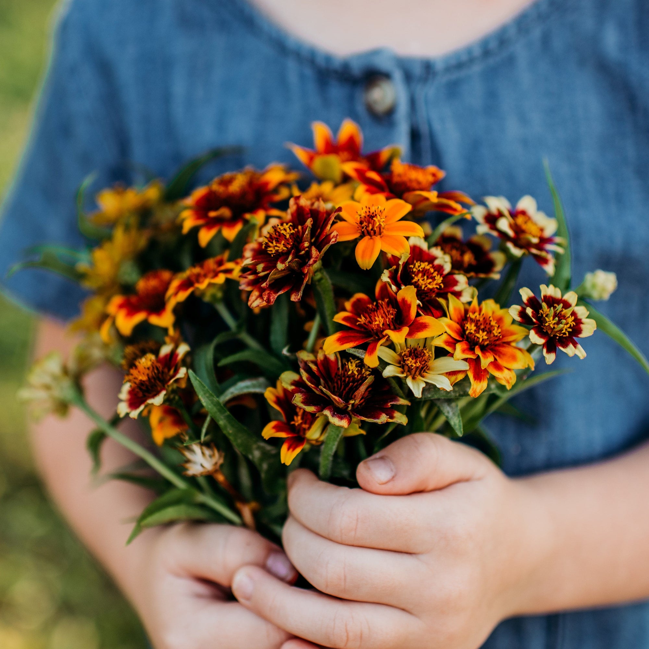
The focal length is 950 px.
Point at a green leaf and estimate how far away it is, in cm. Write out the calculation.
Position in the image: (562, 233)
Opposite edges: (545, 159), (565, 290)
Span in the image = sqrt((565 - 545)**2 + (290 - 159)**2) = 133 px
Actual span ~ 4.1 cm
Distance = focal length * actual span / span in the image = 950 * 4.1 / 133 = 29.3 cm
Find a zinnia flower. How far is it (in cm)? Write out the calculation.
Position in the image: (409, 186)
Opposite edges: (342, 168), (473, 203)
Span in the image = sqrt((473 - 342)**2 + (203 - 168)**2) = 136 px
Actual span ~ 4.1 cm
Distance = focal length * actual span / span in the image = 950 * 4.1 / 136 = 28.6 cm
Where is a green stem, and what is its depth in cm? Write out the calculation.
Position in the image: (149, 457)
Opposite edges: (70, 399), (240, 523)
Span in the image = sqrt((240 - 70)**2 + (523 - 399)**2) = 210 px
Actual span ~ 6.9 cm
Distance = focal length * actual span / span in the image = 950 * 6.9 / 210 = 31.2 cm
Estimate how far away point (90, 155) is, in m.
0.43
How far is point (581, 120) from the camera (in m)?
0.37
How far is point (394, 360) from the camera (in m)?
0.26
